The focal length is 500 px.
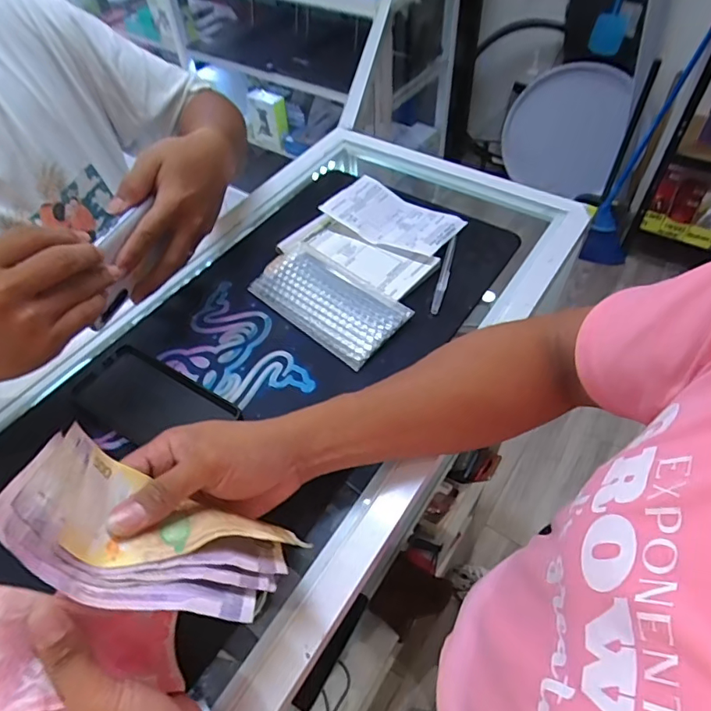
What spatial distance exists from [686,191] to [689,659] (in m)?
2.170

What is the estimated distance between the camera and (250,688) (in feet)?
1.095

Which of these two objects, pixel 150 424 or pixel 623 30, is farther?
pixel 623 30

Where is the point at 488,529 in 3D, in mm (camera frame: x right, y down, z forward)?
(374, 488, 1392)

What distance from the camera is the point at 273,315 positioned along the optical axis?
20.92 inches

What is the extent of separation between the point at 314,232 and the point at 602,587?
1.541 feet

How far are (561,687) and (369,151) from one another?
66.1 centimetres

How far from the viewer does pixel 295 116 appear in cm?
153.4

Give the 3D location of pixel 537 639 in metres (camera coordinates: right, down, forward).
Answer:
(0.100, 0.156, 0.274)

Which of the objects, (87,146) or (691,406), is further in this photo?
(87,146)

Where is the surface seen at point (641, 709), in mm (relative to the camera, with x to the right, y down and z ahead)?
(110, 136, 192)

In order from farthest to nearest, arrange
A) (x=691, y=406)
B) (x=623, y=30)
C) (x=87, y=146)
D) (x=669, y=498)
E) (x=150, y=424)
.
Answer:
(x=623, y=30) → (x=87, y=146) → (x=150, y=424) → (x=691, y=406) → (x=669, y=498)

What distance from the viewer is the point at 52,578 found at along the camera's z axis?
25.9cm

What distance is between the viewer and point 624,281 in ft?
6.643

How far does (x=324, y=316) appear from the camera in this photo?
0.508 m

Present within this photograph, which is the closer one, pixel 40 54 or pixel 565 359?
pixel 565 359

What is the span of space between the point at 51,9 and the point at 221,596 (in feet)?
1.918

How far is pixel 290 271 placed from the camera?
54.3cm

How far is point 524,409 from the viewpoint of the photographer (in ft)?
1.305

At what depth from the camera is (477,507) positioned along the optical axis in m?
1.382

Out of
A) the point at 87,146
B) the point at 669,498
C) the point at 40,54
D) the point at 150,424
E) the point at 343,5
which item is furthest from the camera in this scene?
the point at 343,5

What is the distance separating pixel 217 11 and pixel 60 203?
4.175ft

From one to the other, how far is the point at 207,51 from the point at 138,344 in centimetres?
125.2
